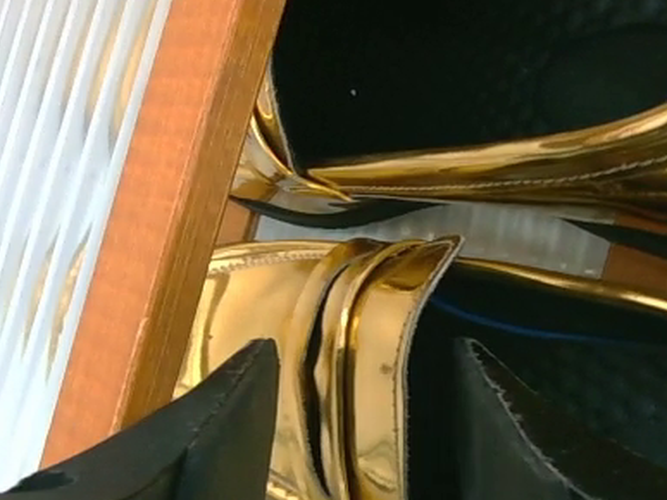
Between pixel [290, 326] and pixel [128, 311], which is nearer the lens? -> pixel [128, 311]
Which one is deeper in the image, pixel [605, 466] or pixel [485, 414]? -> pixel [485, 414]
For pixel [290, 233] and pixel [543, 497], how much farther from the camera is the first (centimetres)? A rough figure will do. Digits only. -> 21
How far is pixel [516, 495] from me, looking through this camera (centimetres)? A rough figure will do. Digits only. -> 9
